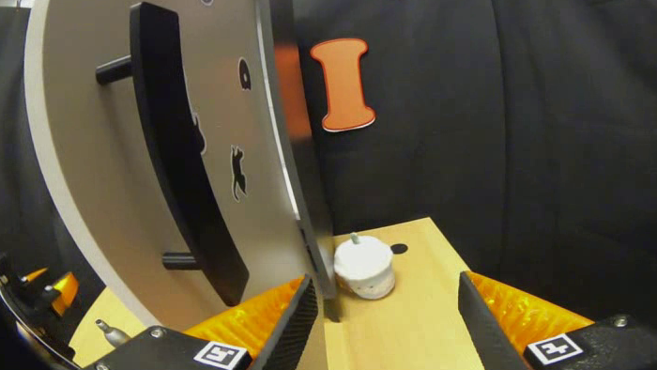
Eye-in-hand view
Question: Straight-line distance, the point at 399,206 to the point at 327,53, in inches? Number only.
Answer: 10.1

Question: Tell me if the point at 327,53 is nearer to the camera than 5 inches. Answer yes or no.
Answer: no

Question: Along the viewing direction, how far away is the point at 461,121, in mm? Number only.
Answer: 372

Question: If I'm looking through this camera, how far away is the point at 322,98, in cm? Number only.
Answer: 36.1

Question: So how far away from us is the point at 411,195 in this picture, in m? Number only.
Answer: 0.417

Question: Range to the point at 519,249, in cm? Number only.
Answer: 41.4

